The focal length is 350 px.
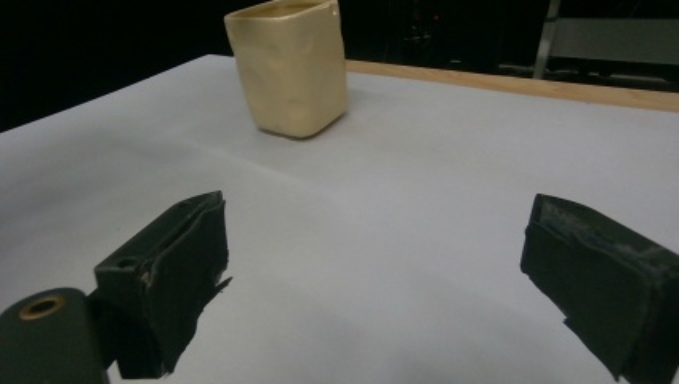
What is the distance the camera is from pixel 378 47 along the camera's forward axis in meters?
1.59

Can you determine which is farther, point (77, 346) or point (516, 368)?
point (516, 368)

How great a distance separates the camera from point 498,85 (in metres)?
0.43

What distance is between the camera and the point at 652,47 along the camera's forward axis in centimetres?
124.9

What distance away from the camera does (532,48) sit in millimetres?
1543

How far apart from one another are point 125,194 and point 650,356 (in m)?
0.34

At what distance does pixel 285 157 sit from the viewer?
1.039 ft

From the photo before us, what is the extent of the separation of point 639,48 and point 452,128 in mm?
1459

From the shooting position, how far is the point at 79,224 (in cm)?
27.4

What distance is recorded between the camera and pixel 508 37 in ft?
4.93

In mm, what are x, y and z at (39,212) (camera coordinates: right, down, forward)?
(-255, 18, 294)

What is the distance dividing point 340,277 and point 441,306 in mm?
58

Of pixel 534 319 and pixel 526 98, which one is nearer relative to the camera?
pixel 534 319

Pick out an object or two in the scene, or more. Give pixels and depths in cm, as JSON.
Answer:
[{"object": "cup", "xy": [289, 68], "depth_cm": 29.1}]

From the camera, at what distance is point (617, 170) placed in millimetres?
247

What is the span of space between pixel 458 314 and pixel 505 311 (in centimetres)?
2.3

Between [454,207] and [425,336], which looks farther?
[454,207]

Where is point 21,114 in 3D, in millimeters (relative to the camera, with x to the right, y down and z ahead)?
(-609, -148, 664)
